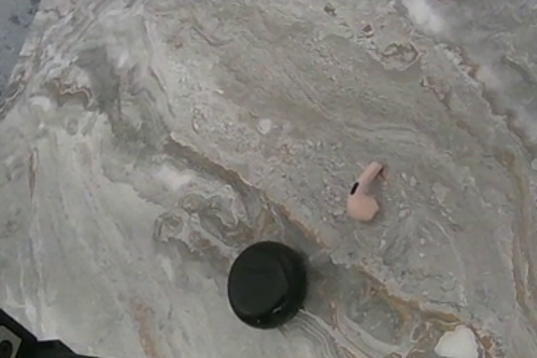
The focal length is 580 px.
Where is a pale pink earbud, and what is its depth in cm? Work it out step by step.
Location: (359, 205)
Edges: (361, 219), (367, 167)
Apparent size = √((367 - 361)² + (219 - 167)²) = 52 px
Physical size ≈ 2.8 cm
Distance from the camera = focal length · physical size / apparent size = 580 · 2.8 / 52 = 31.2 cm
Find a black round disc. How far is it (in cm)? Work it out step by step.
Location: (268, 271)
Edges: (267, 242), (267, 327)
Apparent size = 327 - 242 = 85 px
Physical size ≈ 4.7 cm
Distance from the camera = focal length · physical size / apparent size = 580 · 4.7 / 85 = 32.1 cm
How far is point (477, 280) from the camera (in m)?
0.267
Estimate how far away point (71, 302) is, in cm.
44.9
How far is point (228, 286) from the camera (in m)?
0.331
